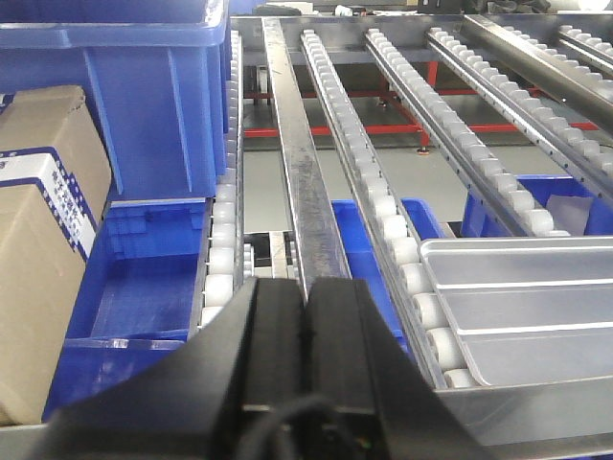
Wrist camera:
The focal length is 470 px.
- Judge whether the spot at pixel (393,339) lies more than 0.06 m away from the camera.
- Yes.
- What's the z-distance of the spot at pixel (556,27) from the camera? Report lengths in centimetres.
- The spot at pixel (556,27) is at a depth of 102.9 cm.
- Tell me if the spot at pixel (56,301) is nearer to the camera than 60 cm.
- Yes.
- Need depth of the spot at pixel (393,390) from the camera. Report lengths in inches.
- The range from the camera to the spot at pixel (393,390) is 3.0 in.
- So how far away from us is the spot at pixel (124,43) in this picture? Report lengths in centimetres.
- The spot at pixel (124,43) lies at roughly 37.6 cm from the camera.
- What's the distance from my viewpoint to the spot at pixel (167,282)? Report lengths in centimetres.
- The spot at pixel (167,282) is at a depth of 111.3 cm.
